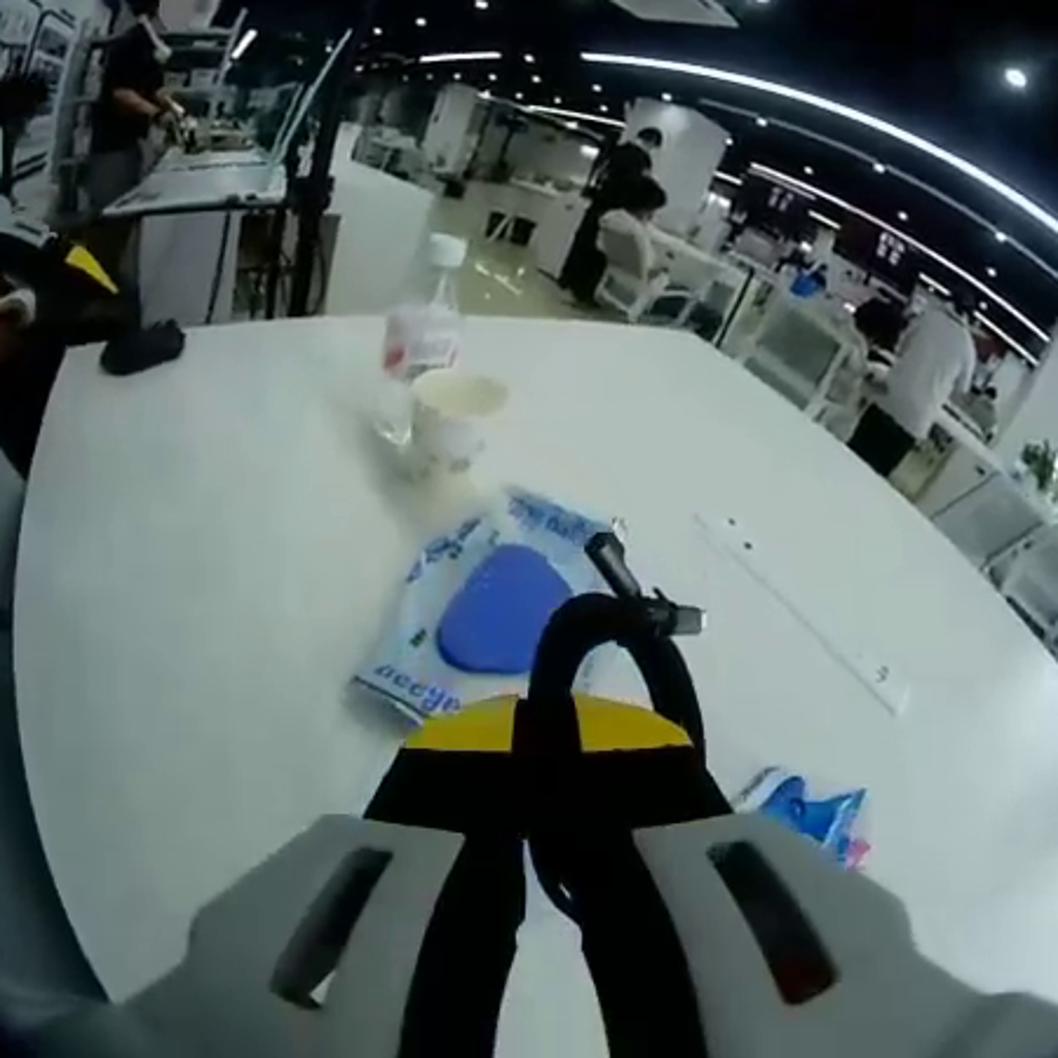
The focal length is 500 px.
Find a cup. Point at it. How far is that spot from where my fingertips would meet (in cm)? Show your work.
Where the fingertips would meet: at (586, 688), depth ≈ 12.8 cm
Cup: at (456, 402), depth ≈ 34.7 cm
Ahead = object depth − fingertip depth = 34.7 − 12.8 = 21.9 cm
Right of the fingertips ≈ -7.5 cm
Down from the fingertips ≈ -11.5 cm
Distance = √(ahead² + right² + down²) = √(21.9² + (-7.5)² + (-11.5)²) = 25.8 cm
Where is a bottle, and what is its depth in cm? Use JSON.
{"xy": [425, 324], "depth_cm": 35.9}
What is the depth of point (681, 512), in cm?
48.2
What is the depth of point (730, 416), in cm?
74.6
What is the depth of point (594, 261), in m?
3.467
